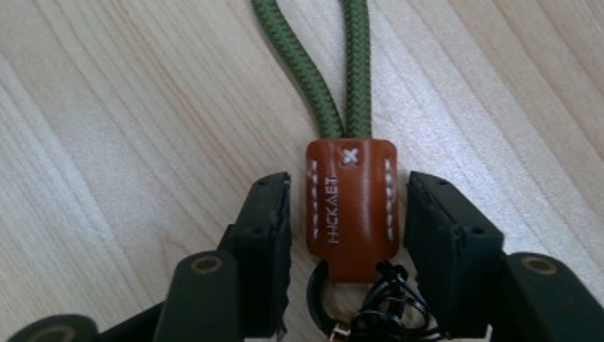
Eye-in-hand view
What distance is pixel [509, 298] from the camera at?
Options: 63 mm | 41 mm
63 mm
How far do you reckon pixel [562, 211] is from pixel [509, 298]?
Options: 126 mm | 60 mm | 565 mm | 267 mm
60 mm
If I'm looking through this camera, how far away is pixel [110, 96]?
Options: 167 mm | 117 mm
117 mm
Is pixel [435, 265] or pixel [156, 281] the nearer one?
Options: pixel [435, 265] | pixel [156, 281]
pixel [435, 265]
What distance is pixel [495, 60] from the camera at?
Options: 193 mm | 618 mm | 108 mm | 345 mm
108 mm
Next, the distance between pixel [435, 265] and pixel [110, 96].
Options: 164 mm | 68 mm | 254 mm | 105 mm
105 mm
